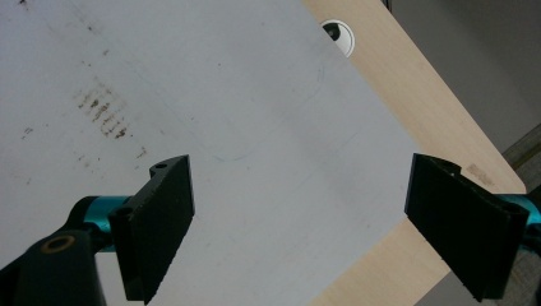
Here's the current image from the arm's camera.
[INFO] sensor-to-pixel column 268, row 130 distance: 34.1 cm
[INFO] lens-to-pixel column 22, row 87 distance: 31.7 cm
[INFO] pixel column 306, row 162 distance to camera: 34.6 cm
